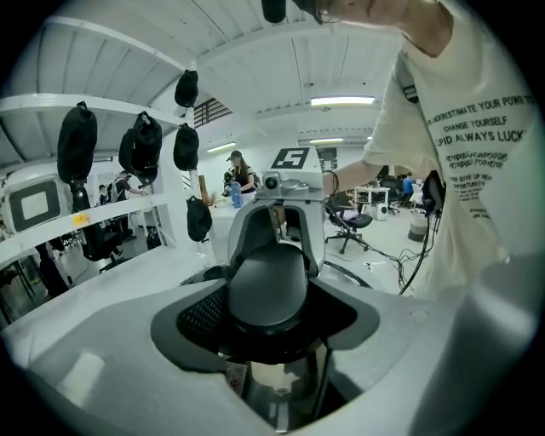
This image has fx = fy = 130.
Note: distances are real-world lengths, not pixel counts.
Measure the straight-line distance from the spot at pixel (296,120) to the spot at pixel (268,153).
1.41 m
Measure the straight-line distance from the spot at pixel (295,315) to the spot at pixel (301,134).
5.51 m
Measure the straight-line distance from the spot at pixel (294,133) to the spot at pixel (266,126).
1.00 m
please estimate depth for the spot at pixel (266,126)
3.61 m
